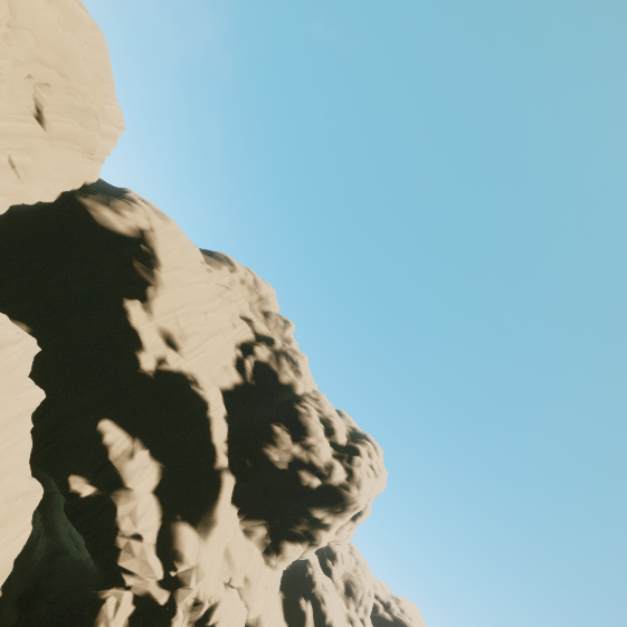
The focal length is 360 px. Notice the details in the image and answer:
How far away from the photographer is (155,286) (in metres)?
27.0

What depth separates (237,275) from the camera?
4290cm

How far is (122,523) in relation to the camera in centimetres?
1929

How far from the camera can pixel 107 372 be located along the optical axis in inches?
945

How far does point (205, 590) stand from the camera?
2010cm

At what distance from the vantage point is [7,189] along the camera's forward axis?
1984 centimetres

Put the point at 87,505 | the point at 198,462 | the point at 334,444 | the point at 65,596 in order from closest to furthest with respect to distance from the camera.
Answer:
1. the point at 65,596
2. the point at 87,505
3. the point at 198,462
4. the point at 334,444

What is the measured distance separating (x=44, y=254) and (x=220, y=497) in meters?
20.4

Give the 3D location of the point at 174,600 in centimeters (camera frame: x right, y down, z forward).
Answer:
(-758, 1563, 1881)

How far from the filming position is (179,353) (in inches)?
1099

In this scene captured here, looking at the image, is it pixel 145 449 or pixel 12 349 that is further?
pixel 145 449

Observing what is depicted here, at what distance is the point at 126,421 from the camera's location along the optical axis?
2314cm

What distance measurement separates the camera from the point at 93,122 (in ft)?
79.1

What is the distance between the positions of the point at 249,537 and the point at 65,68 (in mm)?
32209

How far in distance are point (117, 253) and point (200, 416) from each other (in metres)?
13.4

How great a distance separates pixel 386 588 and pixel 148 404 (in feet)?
231

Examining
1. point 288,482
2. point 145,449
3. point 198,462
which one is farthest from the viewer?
point 288,482

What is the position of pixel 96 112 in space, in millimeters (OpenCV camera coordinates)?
(-14657, -13481, 24392)

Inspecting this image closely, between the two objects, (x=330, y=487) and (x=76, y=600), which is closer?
(x=76, y=600)

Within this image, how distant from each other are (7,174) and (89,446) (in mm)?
16112

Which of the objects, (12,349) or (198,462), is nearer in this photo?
(12,349)

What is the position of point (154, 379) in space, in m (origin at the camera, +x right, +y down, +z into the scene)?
(-11.40, 4.75, 25.26)

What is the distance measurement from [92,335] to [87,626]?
53.0 feet
